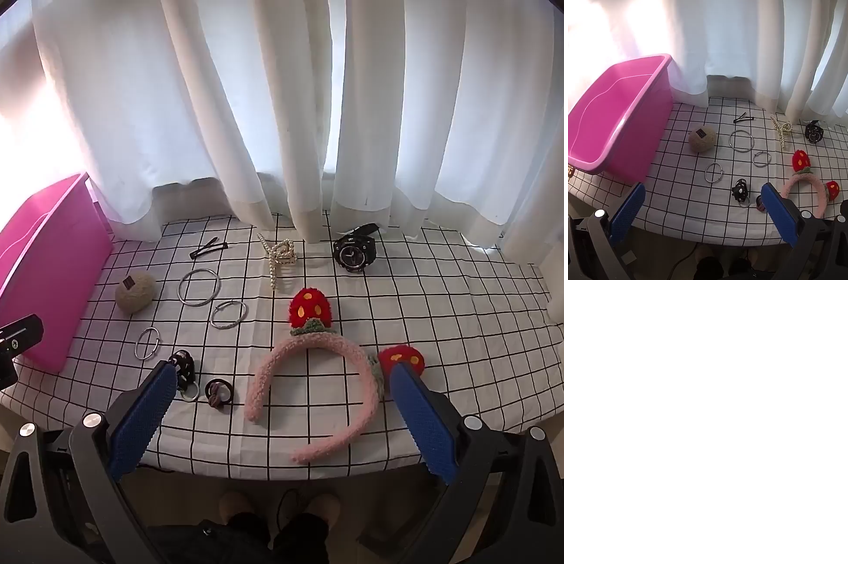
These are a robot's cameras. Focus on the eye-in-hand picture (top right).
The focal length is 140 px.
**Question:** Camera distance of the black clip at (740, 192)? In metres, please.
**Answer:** 0.292 metres

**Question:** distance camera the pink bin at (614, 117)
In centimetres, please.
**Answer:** 44.1 centimetres

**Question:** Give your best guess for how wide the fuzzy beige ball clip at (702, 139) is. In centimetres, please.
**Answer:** 7.7 centimetres

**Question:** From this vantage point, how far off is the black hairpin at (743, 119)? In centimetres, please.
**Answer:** 43.5 centimetres

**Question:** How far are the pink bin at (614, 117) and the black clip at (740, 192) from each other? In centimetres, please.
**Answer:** 47.0 centimetres

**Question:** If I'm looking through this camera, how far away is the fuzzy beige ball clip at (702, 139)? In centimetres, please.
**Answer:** 36.1 centimetres

